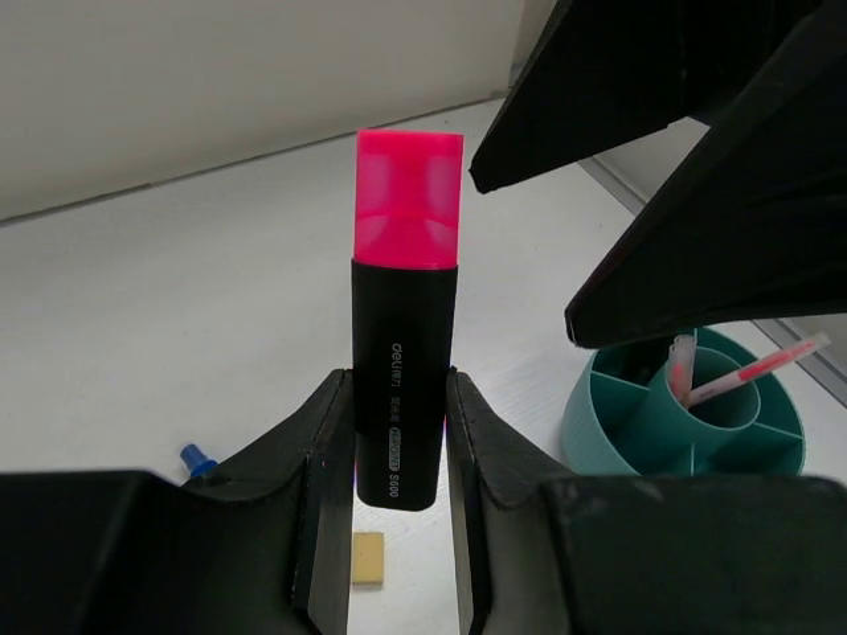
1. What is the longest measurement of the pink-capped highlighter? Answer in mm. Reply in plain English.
The object referred to as the pink-capped highlighter is roughly 102 millimetres long.
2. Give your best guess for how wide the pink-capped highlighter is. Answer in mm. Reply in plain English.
The estimated width of the pink-capped highlighter is 26 millimetres.
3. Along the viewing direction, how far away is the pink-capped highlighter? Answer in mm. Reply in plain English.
Relative to the camera, the pink-capped highlighter sits at a depth of 121 millimetres.
